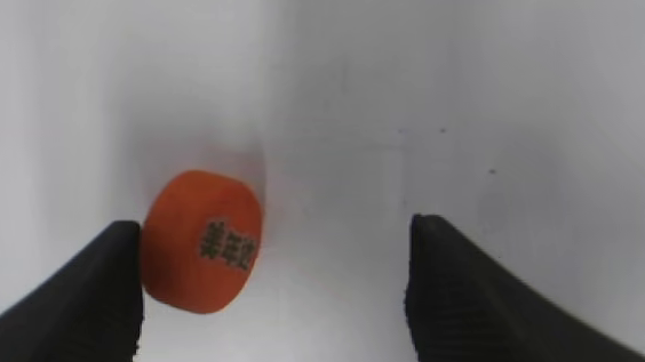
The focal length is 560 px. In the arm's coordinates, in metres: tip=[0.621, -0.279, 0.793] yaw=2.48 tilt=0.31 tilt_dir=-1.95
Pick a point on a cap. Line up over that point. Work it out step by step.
Cap: at (201, 241)
Going straight down, the gripper lands at: (280, 243)
Error right in the image ≈ -0.015 m
Error up in the image ≈ 0.008 m
Image right, in the arm's axes = (cos(yaw), sin(yaw)) = (cos(2.48), sin(2.48)) = (-0.789, 0.614)
Image up, in the arm's axes = (-sin(yaw), cos(yaw)) = (-0.614, -0.789)
Move = error right × image right + error up × image up = -0.015 × (-0.789, 0.614) + 0.008 × (-0.614, -0.789) = (0.007, -0.016) m
Target = tip + move = (0.621, -0.279) + (0.007, -0.016) = (0.628, -0.295) m
Length of the move = √(0.007² + (-0.016)²) = 0.017 m
Lined up already (within 0.02 m)? 0.017 < 0.02, so yes
